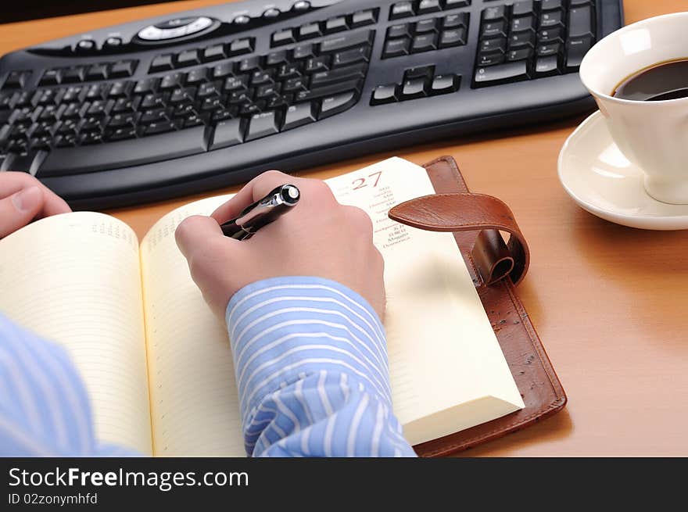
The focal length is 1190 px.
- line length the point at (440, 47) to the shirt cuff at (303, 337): 298 millimeters
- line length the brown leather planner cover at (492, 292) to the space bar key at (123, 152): 290 millimeters
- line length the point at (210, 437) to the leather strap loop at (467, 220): 179 millimeters
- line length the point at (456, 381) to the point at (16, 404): 239 millimeters
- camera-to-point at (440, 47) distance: 801 millimeters
